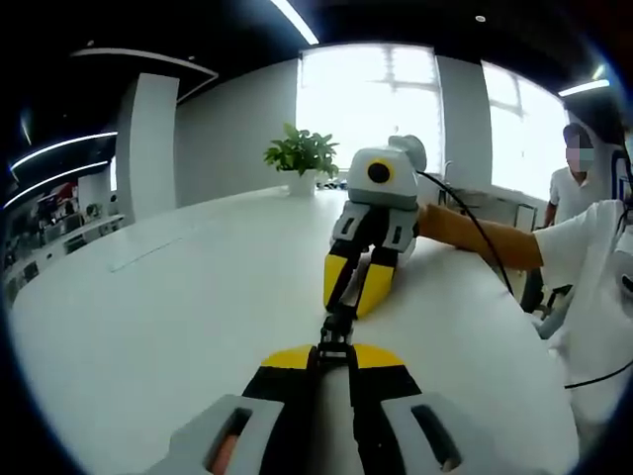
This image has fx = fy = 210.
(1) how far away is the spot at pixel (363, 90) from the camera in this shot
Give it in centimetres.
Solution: Somewhere near 189.4 cm.
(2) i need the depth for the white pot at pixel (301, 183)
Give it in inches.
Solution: That's 36.3 in.
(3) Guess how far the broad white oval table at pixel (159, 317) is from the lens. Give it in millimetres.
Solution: The broad white oval table at pixel (159, 317) sits about 144 mm away.
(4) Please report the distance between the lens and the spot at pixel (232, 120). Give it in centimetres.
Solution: It's about 224.8 cm away.
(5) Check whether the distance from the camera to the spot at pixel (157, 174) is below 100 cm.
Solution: no
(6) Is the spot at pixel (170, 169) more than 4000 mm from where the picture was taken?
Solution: no
